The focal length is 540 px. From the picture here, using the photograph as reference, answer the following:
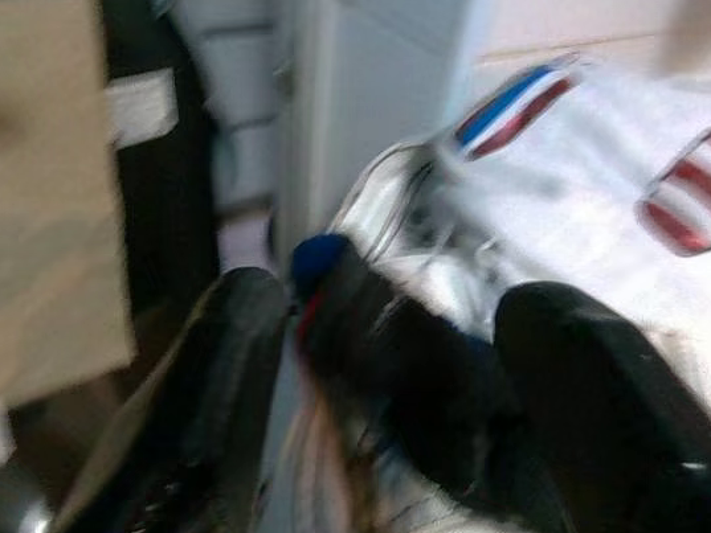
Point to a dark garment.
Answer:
[396, 361]

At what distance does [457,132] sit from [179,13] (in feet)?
0.836

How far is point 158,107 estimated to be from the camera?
1.295ft

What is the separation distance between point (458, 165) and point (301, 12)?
20.6cm

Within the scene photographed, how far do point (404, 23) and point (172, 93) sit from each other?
0.189 meters

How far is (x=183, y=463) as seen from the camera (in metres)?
0.057

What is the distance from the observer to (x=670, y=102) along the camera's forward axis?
202 millimetres

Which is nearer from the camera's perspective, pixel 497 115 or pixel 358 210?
pixel 497 115

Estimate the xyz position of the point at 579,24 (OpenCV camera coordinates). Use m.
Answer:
(0.116, -0.126, 0.277)

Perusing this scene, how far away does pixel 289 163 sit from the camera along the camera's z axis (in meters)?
0.439

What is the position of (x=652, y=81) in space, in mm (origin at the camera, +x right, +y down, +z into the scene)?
(119, -75, 215)

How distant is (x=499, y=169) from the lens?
0.673 feet

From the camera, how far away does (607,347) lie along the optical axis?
0.072 metres

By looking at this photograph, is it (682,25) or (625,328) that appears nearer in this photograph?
(625,328)

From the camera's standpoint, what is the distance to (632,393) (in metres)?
0.065

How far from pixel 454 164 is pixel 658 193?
73mm

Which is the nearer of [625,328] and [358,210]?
[625,328]

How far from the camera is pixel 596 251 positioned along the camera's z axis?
18.1 centimetres
